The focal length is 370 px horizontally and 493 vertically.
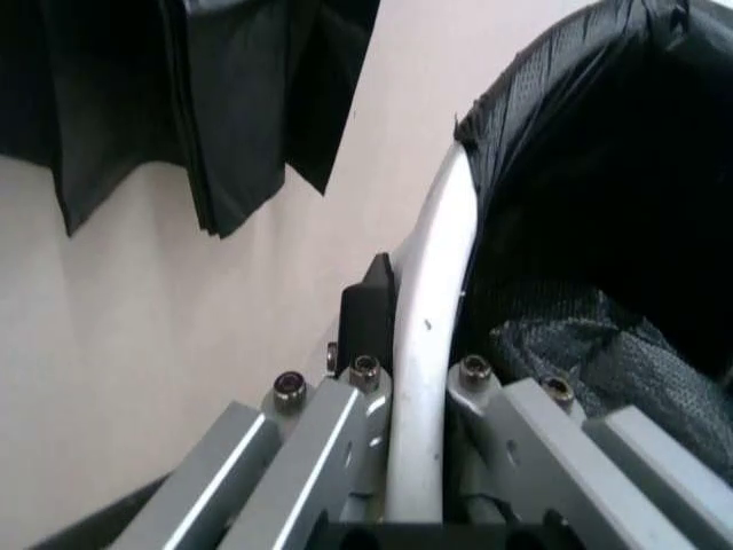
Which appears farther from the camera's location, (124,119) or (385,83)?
(385,83)

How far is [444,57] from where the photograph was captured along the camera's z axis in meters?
0.474

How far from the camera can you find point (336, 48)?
298 mm

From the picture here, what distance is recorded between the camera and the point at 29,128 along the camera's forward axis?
0.731 feet

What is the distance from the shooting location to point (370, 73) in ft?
1.351

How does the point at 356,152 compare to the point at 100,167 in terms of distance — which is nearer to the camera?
the point at 100,167

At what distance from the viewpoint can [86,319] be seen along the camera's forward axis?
32.9cm

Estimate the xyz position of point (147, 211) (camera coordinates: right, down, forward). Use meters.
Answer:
(-0.191, -0.043, 0.323)

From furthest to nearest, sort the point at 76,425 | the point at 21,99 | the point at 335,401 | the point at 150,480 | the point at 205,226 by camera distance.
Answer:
1. the point at 150,480
2. the point at 76,425
3. the point at 205,226
4. the point at 21,99
5. the point at 335,401

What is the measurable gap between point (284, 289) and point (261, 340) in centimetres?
6.6

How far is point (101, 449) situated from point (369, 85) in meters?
0.425

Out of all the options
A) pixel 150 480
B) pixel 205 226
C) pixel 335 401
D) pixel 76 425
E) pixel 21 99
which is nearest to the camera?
pixel 335 401

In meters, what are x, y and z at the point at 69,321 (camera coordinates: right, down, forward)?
(-0.258, 0.029, 0.320)

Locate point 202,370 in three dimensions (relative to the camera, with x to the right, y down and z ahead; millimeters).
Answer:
(-199, 86, 452)

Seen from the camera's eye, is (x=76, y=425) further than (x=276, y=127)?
Yes

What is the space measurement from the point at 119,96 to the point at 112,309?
0.174 m

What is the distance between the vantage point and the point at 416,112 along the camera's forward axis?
491 mm

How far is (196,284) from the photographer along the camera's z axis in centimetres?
39.1

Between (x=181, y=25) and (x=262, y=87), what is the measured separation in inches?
2.74

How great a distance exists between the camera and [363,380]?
92mm

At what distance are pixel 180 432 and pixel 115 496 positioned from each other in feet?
0.294

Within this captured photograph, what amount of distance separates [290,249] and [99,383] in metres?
0.223

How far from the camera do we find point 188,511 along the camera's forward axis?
2.38 inches
